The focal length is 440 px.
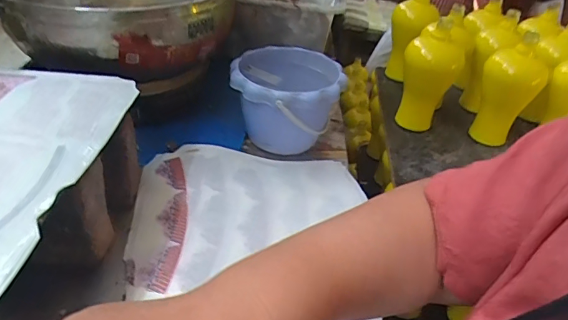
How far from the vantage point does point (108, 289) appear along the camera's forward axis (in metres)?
0.436

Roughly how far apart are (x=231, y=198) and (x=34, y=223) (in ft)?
0.829

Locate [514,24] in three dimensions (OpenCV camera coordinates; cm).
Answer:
(46.2, -27.0, 89.0)

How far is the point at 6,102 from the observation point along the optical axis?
44.4 cm

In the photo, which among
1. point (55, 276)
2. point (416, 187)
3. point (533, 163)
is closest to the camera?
point (533, 163)

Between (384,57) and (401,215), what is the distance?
6.908 ft

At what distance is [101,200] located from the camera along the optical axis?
434 mm

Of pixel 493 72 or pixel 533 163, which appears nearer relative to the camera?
pixel 533 163

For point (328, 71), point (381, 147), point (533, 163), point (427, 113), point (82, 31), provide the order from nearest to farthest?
1. point (533, 163)
2. point (82, 31)
3. point (328, 71)
4. point (427, 113)
5. point (381, 147)

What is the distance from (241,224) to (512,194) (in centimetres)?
31.7

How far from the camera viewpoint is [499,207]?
275 mm

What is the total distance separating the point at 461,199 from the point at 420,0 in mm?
785

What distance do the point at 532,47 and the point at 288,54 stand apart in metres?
0.451

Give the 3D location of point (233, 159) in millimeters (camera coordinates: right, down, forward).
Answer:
(-68, 0, 598)

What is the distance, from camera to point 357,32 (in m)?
2.521

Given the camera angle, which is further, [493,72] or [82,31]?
[493,72]

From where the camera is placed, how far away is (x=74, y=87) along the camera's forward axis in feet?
1.549

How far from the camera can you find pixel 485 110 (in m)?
0.809

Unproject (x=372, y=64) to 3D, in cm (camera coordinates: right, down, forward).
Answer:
(44.8, -47.9, 223.9)

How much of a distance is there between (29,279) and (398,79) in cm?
89.9

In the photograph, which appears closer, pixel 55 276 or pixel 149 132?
pixel 55 276

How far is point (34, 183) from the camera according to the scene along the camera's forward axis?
0.354 meters

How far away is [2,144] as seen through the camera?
0.391 meters
